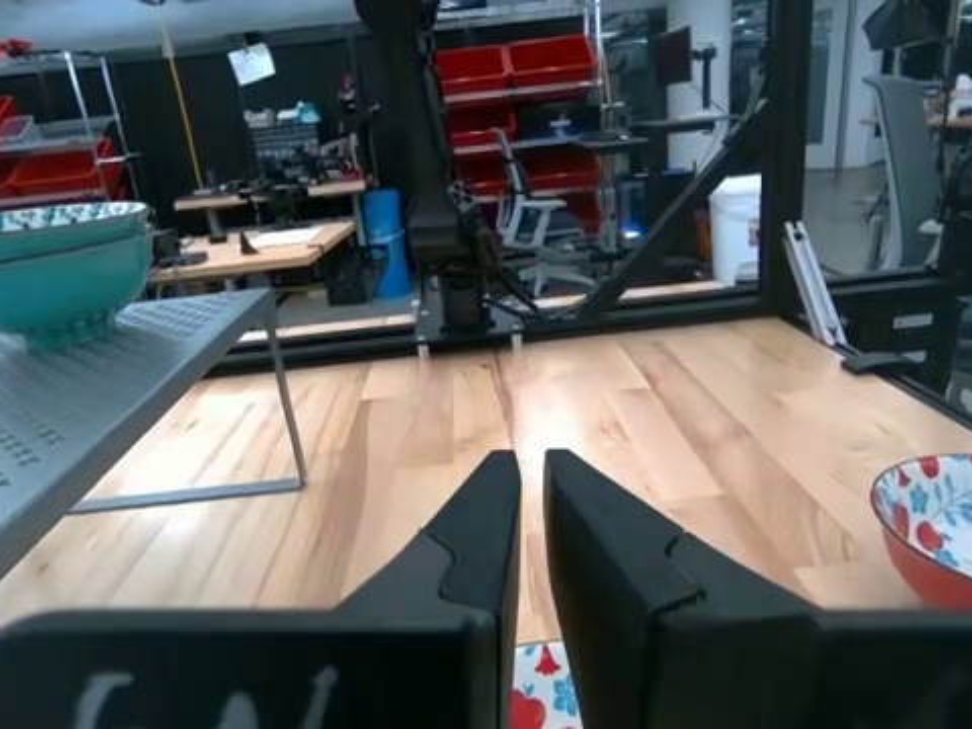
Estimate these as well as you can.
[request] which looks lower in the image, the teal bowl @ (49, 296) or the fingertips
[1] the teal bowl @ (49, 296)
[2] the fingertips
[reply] [2]
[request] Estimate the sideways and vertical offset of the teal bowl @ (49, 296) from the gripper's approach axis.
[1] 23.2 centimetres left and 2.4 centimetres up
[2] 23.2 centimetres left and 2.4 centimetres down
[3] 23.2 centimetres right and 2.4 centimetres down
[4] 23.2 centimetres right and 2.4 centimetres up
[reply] [2]
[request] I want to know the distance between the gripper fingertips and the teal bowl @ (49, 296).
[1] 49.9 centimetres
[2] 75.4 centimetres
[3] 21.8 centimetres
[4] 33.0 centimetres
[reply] [4]
